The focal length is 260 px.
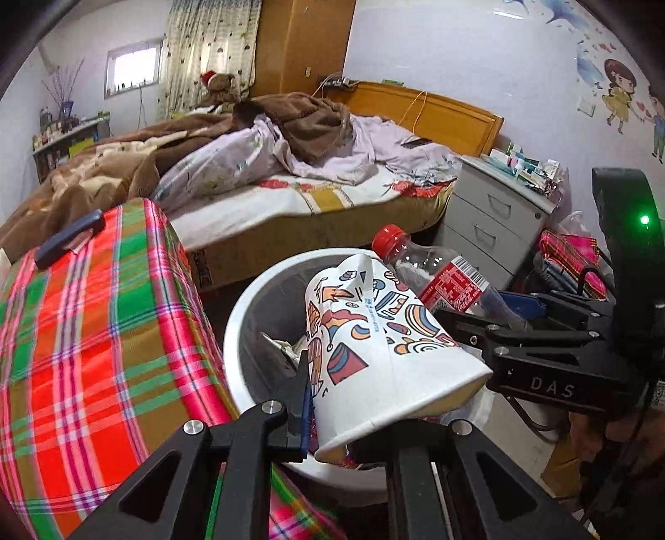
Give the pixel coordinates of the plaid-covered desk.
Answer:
(83, 332)

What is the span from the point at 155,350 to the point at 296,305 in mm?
161

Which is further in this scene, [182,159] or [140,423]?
[182,159]

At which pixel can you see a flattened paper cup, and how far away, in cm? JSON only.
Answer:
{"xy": [374, 332], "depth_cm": 8.7}

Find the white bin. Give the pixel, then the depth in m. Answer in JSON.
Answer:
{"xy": [241, 332], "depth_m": 0.193}

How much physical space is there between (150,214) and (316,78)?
2.009 meters

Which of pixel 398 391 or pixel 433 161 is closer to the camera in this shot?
pixel 398 391

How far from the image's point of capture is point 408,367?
0.070m

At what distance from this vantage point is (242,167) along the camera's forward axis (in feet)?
1.992

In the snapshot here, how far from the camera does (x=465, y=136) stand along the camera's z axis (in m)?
0.987

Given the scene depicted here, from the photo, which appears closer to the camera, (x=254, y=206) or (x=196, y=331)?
(x=196, y=331)

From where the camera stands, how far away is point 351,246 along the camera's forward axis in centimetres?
77.3

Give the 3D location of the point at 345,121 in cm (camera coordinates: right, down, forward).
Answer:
(6.5, -68.5, 87.0)

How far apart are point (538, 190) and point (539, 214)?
0.175m

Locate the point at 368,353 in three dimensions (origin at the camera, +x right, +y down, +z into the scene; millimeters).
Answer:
(12, 20, 79)

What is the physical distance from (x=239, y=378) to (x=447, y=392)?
0.468 feet

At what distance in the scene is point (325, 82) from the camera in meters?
1.492

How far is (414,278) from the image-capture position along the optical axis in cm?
17.0

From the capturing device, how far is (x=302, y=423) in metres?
0.072

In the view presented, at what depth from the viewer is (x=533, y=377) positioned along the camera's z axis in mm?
75
